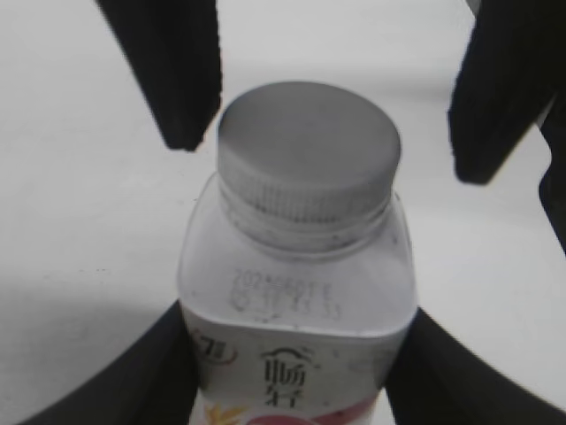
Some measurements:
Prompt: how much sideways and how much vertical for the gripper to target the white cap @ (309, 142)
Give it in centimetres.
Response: Shift it 0 centimetres to the right and 6 centimetres up.

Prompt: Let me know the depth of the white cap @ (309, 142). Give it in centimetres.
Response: I'd estimate 8 centimetres.

